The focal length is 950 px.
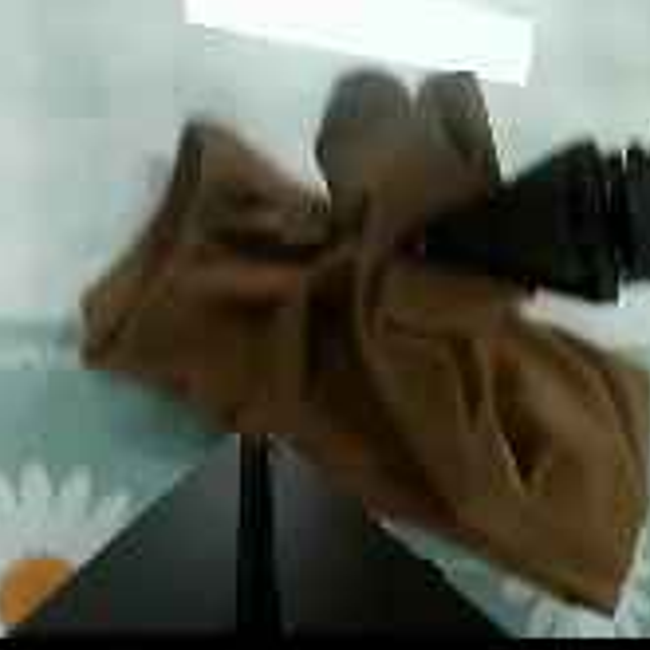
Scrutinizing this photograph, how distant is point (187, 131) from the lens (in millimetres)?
484

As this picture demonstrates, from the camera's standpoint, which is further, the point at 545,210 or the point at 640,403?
the point at 640,403

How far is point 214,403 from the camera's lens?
45.0 centimetres

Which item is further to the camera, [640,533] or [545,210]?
[640,533]

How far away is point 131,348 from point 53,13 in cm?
18.8

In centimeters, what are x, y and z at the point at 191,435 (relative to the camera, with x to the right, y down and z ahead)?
(-6.4, 5.3, 45.3)

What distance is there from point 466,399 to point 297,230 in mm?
120

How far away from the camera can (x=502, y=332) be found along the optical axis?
1.721 feet

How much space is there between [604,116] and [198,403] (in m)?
0.383

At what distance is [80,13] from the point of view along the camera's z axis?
0.496 meters

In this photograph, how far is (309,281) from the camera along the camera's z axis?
46.1 cm

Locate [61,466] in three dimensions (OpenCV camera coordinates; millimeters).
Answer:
(-118, 63, 417)

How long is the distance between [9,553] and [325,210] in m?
0.223

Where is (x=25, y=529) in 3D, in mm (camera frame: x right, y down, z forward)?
(-129, 88, 401)

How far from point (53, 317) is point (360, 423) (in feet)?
0.518

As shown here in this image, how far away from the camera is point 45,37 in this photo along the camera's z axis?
1.583 feet

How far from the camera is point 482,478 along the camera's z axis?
0.477m

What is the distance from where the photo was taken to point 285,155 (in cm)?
53.1

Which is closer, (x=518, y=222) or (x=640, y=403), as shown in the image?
(x=518, y=222)

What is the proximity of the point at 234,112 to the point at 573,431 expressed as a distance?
9.98 inches

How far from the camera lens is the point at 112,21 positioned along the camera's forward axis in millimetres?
504
